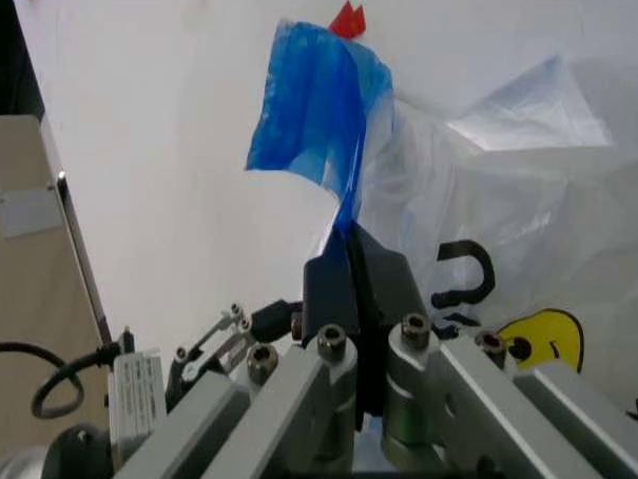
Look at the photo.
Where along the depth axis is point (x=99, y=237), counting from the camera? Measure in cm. 78.8cm
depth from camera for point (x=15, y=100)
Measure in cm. 344.5cm
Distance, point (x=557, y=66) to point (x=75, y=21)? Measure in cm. 87.5cm
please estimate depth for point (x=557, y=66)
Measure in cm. 27.3cm
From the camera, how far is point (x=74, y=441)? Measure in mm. 217mm
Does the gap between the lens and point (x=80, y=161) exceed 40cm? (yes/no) Yes
